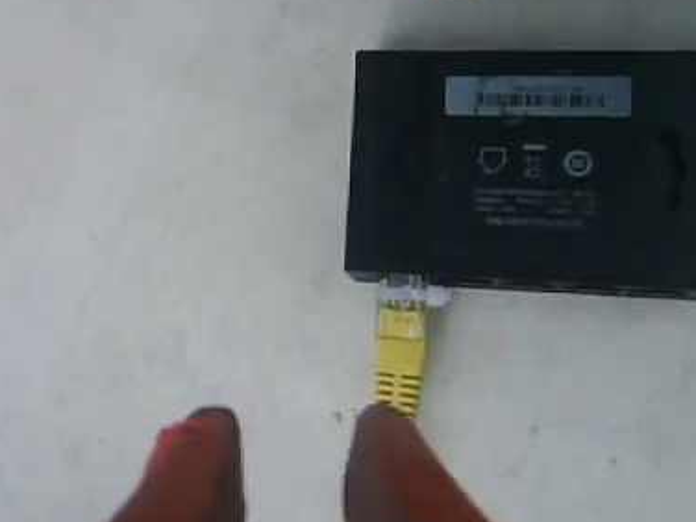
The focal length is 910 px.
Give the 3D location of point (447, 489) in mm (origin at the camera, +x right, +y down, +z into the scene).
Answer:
(10, 23, 95)

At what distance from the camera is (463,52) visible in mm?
206

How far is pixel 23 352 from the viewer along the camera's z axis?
0.758ft

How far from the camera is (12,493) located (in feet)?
0.743

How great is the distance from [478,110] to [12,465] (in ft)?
0.472

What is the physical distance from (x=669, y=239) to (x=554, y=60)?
0.046 metres

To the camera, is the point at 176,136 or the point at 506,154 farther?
the point at 176,136

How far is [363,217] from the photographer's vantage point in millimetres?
206

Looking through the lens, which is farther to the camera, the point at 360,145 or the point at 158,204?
the point at 158,204

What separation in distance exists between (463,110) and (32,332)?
0.400 ft

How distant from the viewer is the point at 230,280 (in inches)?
8.98

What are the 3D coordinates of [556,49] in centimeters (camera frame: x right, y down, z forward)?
(5.1, -5.2, 22.7)

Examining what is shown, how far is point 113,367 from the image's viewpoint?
22.8 centimetres

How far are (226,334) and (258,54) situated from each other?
7.3cm

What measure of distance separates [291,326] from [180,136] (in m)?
0.058

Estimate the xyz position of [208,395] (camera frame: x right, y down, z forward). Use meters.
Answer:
(-0.035, 0.033, 0.225)

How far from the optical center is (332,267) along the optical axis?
22.6 centimetres

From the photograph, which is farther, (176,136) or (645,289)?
(176,136)

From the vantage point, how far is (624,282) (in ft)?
0.652

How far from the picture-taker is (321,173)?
229 millimetres

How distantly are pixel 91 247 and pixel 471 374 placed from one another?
10.1cm
